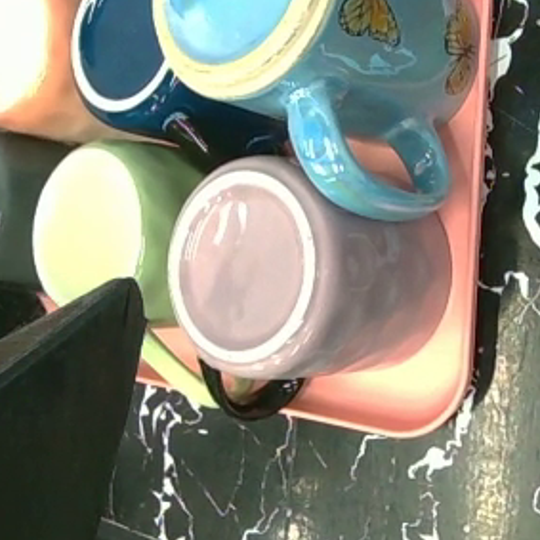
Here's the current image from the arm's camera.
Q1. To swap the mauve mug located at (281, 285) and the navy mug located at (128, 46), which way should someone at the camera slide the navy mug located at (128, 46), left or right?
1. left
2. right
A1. 2. right

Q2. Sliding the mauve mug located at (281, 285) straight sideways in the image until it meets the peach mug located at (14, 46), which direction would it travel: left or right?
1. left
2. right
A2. 1. left

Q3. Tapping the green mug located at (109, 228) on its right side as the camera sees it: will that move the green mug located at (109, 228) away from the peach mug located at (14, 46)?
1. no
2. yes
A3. 1. no

